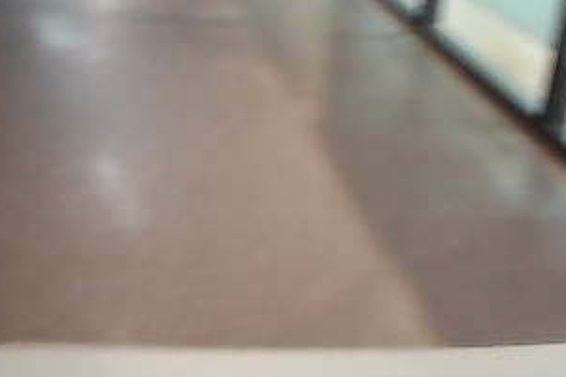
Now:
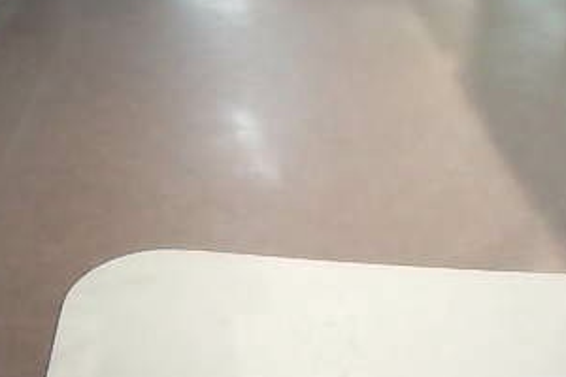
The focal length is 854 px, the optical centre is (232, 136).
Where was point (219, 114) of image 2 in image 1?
[77, 167]
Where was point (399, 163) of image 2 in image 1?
[255, 212]
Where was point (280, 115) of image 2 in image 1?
[139, 167]
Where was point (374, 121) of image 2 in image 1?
[231, 171]
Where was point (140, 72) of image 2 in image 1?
out of view
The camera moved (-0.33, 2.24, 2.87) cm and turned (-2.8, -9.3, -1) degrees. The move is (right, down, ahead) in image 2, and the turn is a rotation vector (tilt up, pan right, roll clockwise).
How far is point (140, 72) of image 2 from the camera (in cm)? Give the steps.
Match in image 1: out of view, so can't triangulate
Estimated depth: about 229.4 cm
